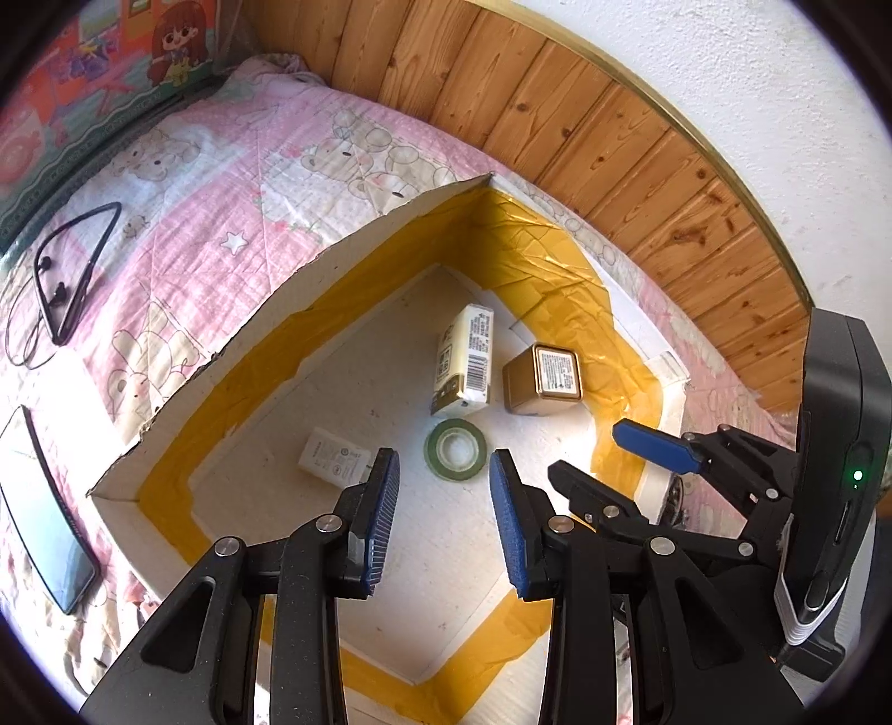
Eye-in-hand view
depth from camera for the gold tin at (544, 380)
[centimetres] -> That's 25.3 cm.
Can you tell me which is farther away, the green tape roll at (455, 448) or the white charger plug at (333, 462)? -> The green tape roll lies farther out.
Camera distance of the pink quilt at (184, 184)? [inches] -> 9.9 in or so.
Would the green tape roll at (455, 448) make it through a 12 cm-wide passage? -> Yes.
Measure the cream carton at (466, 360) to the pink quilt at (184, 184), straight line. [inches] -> Around 13.8 in.
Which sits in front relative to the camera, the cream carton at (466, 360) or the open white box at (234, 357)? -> the open white box
